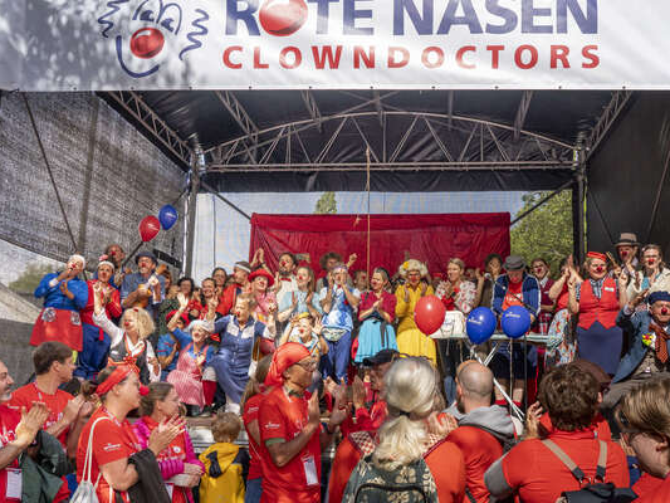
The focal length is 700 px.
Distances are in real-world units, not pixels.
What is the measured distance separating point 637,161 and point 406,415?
7829 mm

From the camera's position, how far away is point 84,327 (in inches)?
304

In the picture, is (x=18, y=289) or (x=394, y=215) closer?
(x=18, y=289)

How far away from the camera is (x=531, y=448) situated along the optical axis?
267 cm

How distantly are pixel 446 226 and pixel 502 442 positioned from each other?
951 centimetres

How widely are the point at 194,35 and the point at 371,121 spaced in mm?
6131

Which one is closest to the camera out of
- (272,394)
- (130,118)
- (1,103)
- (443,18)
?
(272,394)

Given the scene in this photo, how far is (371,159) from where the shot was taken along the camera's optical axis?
1285 cm

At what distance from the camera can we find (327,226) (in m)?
12.8

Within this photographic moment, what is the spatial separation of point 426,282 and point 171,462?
5429 mm

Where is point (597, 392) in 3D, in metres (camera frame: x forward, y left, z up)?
(2.73, -1.04, -0.56)

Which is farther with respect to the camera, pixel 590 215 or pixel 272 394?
pixel 590 215

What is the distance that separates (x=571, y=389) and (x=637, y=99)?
7582 mm

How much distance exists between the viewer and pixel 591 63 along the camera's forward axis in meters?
6.05

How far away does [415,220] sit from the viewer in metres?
12.6

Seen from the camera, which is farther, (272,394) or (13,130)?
(13,130)

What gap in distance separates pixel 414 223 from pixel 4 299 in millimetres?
7141

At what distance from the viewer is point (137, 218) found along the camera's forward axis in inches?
435

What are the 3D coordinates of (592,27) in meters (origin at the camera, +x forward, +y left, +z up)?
(6.06, -2.25, 1.96)

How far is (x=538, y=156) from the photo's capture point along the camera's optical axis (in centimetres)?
1247

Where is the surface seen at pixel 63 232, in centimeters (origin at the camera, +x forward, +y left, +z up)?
(909, 352, 25)

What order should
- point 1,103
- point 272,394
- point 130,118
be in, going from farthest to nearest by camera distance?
1. point 130,118
2. point 1,103
3. point 272,394

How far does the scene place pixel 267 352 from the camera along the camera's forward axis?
7530 mm
